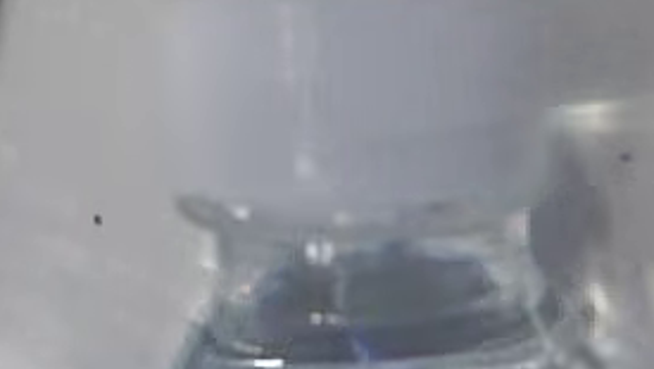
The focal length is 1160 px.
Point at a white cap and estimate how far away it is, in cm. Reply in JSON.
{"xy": [372, 86], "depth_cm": 12.9}
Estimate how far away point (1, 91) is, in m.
0.130
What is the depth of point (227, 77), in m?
0.129
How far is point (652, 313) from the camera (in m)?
0.137
